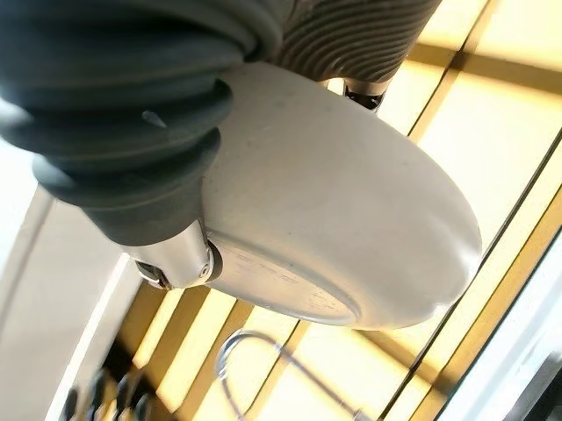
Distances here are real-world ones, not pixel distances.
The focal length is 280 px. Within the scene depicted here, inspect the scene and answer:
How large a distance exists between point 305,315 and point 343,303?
83 mm

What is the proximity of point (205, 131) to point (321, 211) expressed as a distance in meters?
0.039

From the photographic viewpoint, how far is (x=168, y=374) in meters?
0.769

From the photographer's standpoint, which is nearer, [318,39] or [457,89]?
[318,39]

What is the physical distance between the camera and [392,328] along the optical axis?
11.8 centimetres

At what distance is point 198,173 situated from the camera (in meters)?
0.074

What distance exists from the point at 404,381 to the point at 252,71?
0.605m

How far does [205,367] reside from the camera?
0.712m

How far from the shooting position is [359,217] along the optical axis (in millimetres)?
82

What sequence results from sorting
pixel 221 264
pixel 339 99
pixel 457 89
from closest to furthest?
pixel 339 99 < pixel 221 264 < pixel 457 89

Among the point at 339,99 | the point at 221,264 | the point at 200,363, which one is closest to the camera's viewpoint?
the point at 339,99

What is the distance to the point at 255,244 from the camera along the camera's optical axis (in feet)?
0.309

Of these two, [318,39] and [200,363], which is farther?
[200,363]

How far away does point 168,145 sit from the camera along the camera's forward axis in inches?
2.45

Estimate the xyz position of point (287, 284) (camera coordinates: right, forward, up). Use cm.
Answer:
(1.1, 14.9, -3.3)

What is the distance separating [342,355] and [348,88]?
0.566m

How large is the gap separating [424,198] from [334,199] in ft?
0.093

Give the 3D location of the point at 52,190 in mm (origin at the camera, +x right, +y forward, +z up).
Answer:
(-46, 60, 7)

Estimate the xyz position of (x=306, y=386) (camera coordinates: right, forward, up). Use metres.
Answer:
(0.084, 0.588, -0.342)

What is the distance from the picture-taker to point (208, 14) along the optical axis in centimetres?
4.6

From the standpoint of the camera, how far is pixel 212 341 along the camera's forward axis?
0.708 metres

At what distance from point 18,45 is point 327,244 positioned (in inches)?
3.09
